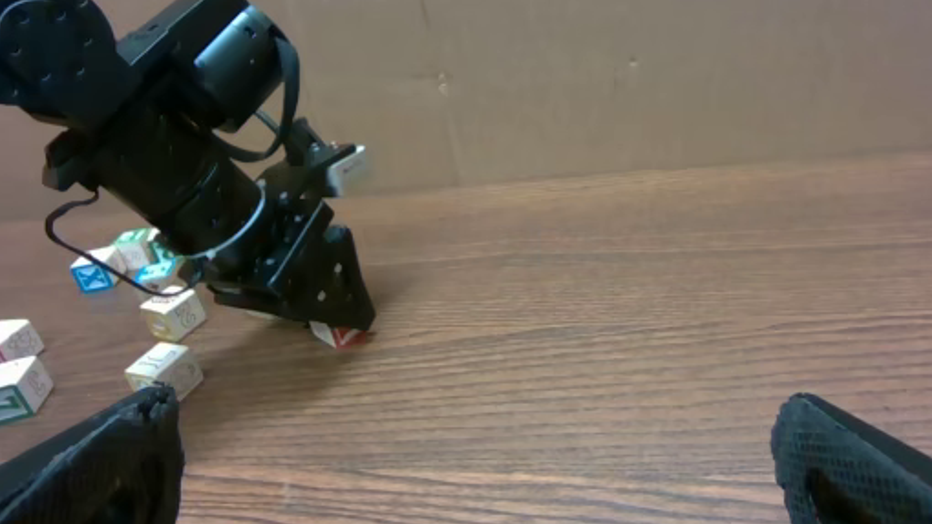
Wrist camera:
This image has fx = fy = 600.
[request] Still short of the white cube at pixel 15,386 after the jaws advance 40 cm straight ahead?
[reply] No.
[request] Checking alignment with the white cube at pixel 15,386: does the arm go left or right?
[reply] left
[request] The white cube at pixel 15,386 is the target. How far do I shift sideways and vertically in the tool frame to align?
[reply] Left 32.3 cm; down 20.5 cm.
